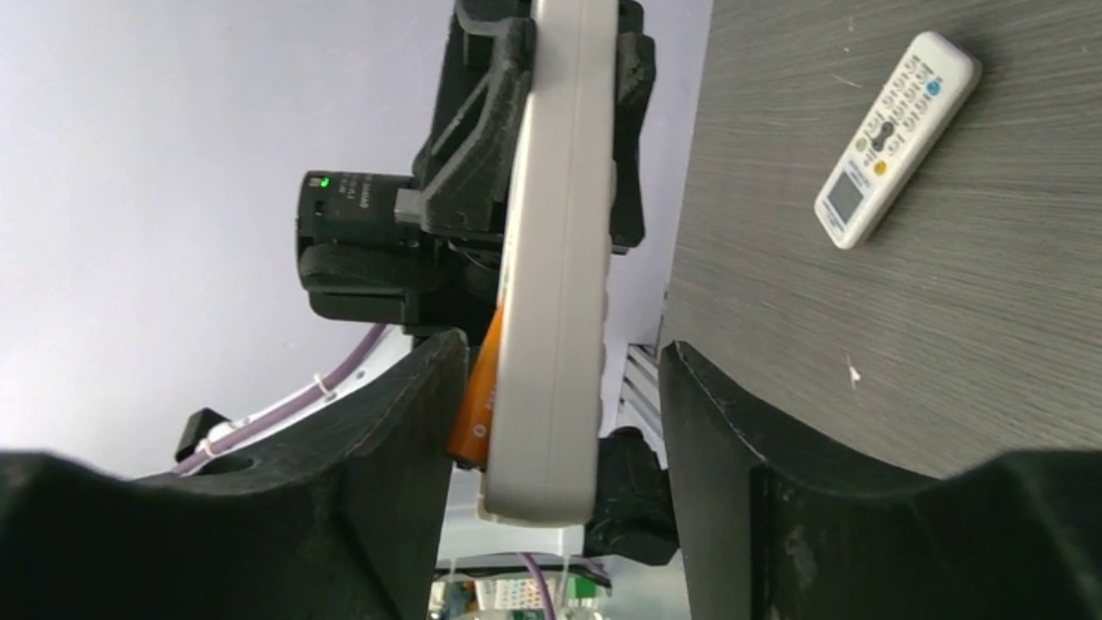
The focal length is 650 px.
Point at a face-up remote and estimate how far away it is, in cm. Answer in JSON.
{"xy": [934, 76], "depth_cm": 34.7}
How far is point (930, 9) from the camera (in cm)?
38.3
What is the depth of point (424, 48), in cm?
68.4
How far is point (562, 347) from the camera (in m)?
0.118
